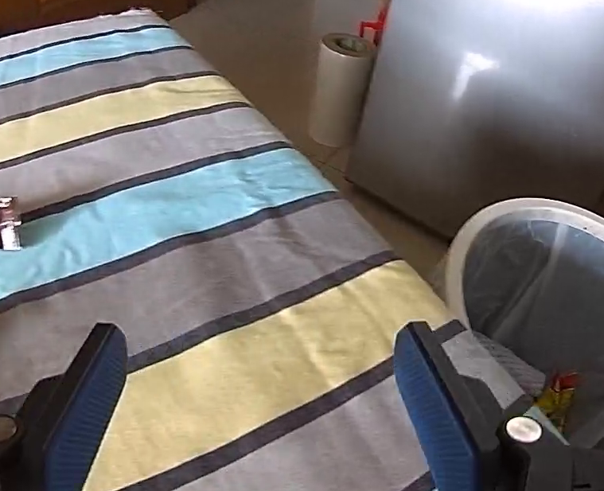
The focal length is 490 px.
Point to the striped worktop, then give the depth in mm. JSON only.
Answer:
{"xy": [185, 165], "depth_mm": 275}

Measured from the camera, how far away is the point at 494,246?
38.2cm

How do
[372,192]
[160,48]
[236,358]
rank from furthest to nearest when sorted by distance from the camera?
1. [372,192]
2. [160,48]
3. [236,358]

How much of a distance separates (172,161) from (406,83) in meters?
0.65

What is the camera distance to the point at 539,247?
1.303 feet

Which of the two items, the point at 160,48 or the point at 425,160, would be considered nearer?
the point at 160,48

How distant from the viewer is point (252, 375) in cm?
19.5

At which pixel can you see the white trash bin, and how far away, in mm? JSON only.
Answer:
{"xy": [574, 212], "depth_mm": 380}

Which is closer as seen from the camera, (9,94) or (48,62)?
(9,94)

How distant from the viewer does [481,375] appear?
211mm

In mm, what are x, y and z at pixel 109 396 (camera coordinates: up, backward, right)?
(-35, -101, -43)

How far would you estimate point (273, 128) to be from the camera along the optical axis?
317 mm

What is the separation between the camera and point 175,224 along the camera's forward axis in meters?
0.24

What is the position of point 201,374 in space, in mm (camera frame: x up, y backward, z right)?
(-53, -191, -40)

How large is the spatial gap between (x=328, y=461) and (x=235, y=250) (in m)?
0.11

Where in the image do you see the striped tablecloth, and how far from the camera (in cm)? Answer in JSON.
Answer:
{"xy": [122, 165], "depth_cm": 26.7}

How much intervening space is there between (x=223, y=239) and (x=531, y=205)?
268 mm

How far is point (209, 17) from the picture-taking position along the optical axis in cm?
162.3

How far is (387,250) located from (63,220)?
171 millimetres

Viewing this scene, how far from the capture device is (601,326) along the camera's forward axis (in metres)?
0.39
